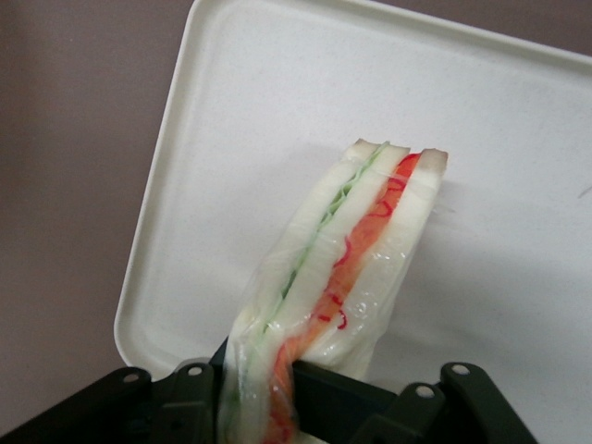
(1) Where along the depth axis is pixel 537,35, counting from the camera? Use cm. No need to be exact.
Solution: 19
(2) So is pixel 38,140 further from the camera than 50 centimeters, would you say? True or false?
Solution: false
(3) Pixel 568,117 is how far from the camera? Use cm. No need to be exact.
Solution: 19
(4) What is the distance between the camera and pixel 138,205? Use cm. No need to be exact.
Solution: 25
(5) Give me the depth of pixel 309,34. Use cm. No need to be exact.
Solution: 21
(6) i need the depth for pixel 95,16
Use cm. No need to be exact.
Solution: 24
(7) How far does pixel 387,385 lie from the point of view of this shot? Use cm. No need to be exact.
Solution: 11
